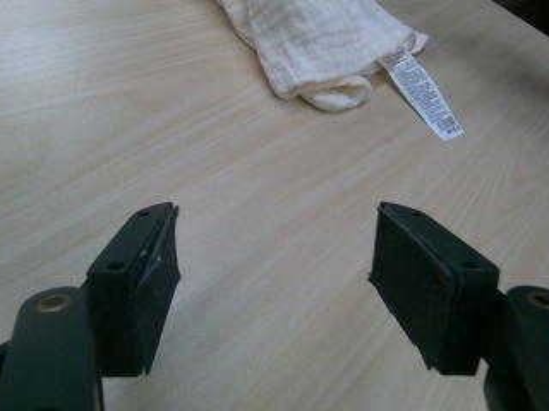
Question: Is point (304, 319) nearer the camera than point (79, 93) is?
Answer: yes

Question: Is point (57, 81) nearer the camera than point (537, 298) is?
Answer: no

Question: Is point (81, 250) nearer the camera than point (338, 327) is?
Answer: yes

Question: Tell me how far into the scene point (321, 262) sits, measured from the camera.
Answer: 0.179 meters

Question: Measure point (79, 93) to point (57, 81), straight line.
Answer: 0.014 meters

